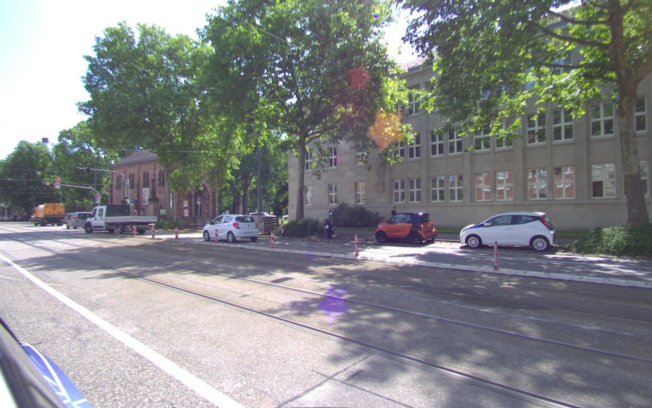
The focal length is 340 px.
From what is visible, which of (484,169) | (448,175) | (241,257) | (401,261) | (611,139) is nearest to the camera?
(401,261)

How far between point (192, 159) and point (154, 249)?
967 inches

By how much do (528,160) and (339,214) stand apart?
13.9m

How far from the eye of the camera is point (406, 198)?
2774 cm

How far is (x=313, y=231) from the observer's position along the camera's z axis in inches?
835

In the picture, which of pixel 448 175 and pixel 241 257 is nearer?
pixel 241 257

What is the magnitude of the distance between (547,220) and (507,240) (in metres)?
1.53

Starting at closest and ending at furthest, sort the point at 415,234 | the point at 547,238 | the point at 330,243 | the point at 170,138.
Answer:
the point at 547,238 → the point at 415,234 → the point at 330,243 → the point at 170,138

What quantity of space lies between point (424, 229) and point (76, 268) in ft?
44.0

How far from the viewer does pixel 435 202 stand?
86.4 ft

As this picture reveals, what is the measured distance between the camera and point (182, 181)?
42613 mm

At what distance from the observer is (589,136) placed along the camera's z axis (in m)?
20.0

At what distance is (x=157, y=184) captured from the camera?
52.8 metres

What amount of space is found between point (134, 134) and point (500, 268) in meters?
30.0

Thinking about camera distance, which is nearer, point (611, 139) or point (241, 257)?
point (241, 257)

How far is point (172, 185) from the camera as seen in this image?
4179cm

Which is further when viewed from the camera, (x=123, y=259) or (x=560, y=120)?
(x=560, y=120)

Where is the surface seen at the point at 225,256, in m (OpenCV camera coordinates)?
(-3.42, 1.86, 12.14)

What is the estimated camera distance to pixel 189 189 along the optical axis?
4322 centimetres

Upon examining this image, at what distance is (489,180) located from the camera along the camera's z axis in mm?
28734

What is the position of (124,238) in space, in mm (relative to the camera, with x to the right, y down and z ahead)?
(-13658, 2385, 23591)

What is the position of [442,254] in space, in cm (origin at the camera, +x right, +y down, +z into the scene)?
(420, 174, 1168)

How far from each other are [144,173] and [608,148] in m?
57.3
